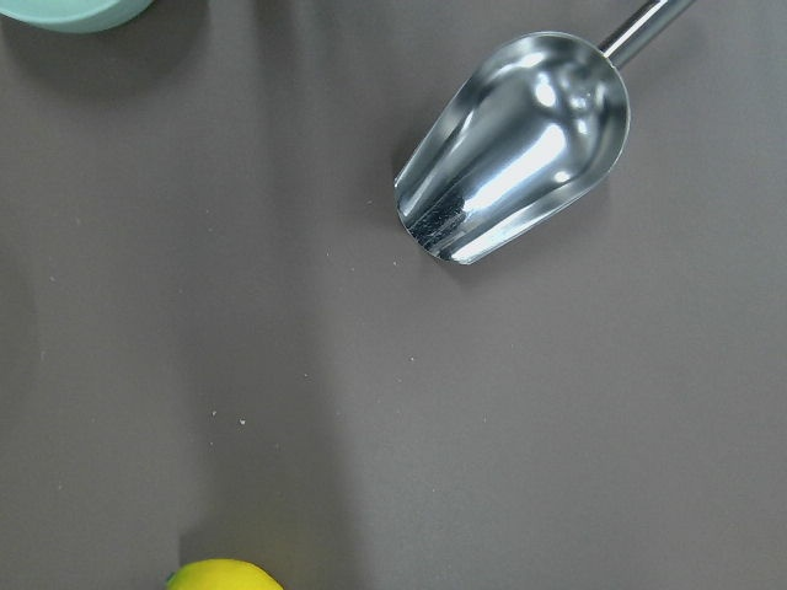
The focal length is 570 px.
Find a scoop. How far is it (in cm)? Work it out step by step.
Position in the image: (517, 148)
Endpoints: (487, 60), (609, 169)
Apparent size = √((609 − 487)² + (169 − 60)²) = 164 px
True size ≈ 9.6 cm
Depth = focal length × true size ÷ apparent size = 570 × 9.6 ÷ 164 = 33.4 cm
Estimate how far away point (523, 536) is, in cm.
37.3
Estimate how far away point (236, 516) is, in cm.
37.5
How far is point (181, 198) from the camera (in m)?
0.37
